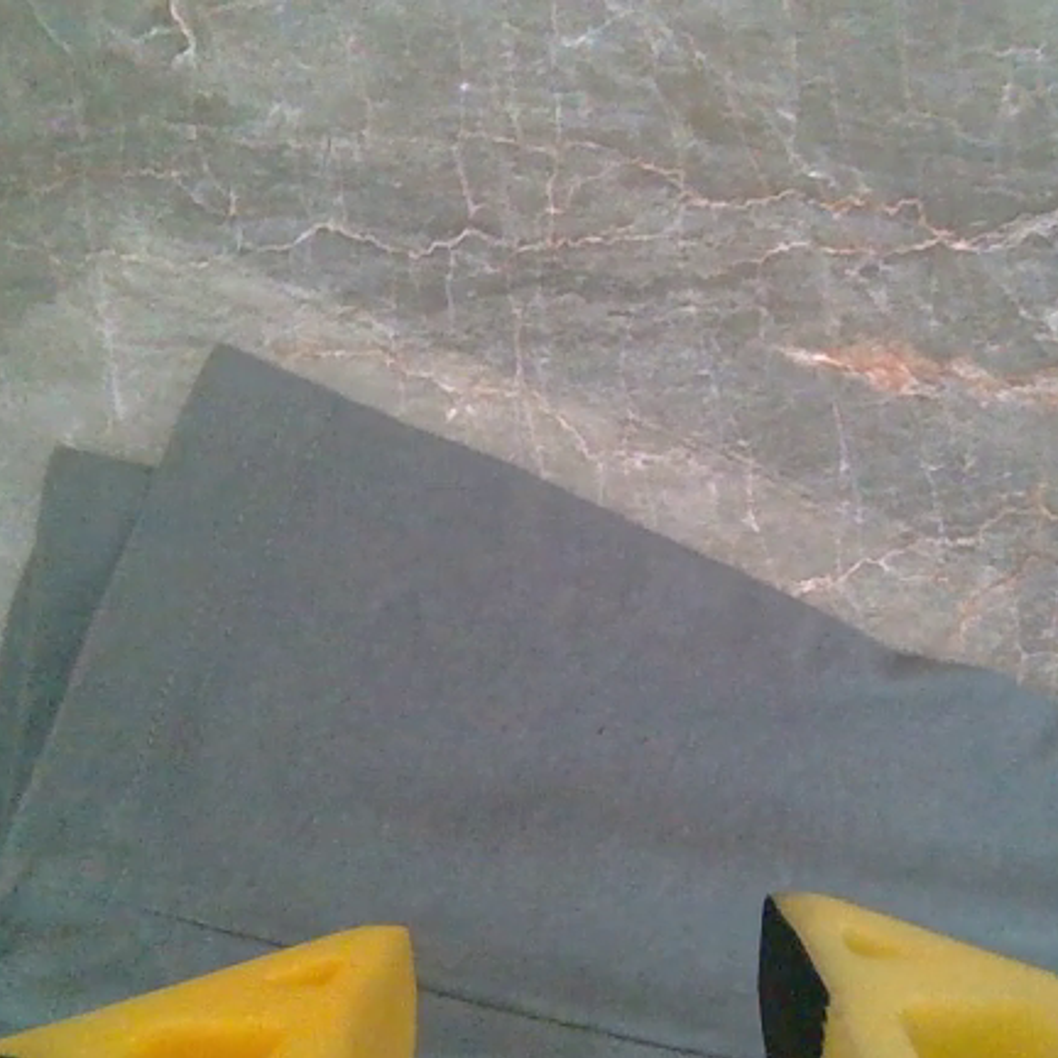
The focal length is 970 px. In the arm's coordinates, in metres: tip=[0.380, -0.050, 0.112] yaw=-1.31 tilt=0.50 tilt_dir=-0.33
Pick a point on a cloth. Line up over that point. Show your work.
Cloth: pixel (385, 684)
Going straight down, the gripper lands at: (442, 750)
Gap right in the image ≈ -0.011 m
Gap up in the image ≈ 0.014 m
Image right, in the arm's axes = (cos(yaw), sin(yaw)) = (cos(-1.31), sin(-1.31)) = (0.258, -0.966)
Image up, in the arm's axes = (-sin(yaw), cos(yaw)) = (0.966, 0.258)
Move = gap right × image right + gap up × image up = -0.011 × (0.258, -0.966) + 0.014 × (0.966, 0.258) = (0.011, 0.014) m
Goal = tip + move = (0.380, -0.050) + (0.011, 0.014) = (0.391, -0.036) m
Distance to move = √(0.011² + 0.014²) = 0.018 m
Lined up already (within 0.02 m)? 0.018 < 0.02, so yes
